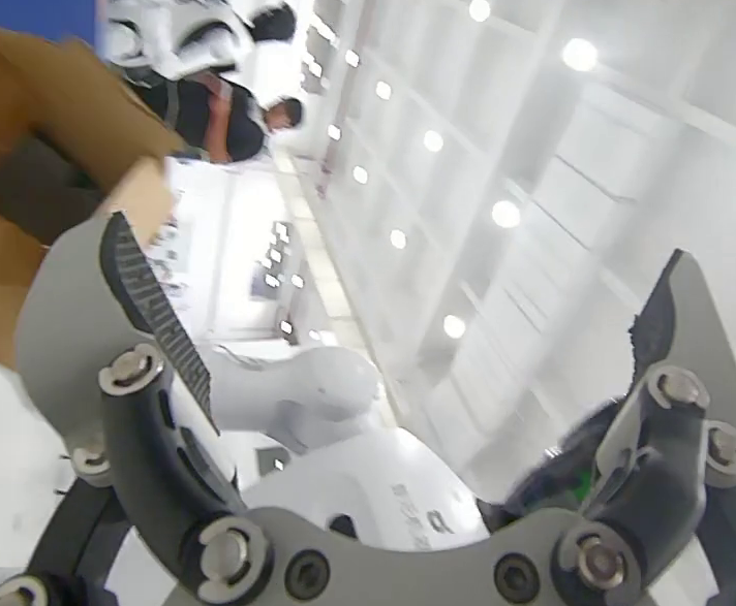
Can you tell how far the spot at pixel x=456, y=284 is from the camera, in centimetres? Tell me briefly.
Maybe 565 cm.
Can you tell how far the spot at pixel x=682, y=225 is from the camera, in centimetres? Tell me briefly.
Maybe 356 cm.
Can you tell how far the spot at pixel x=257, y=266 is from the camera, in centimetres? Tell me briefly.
Maybe 719 cm.
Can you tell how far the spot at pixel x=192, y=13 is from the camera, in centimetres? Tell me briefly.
Maybe 213 cm.
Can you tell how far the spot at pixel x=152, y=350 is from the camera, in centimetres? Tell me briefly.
Maybe 9 cm.
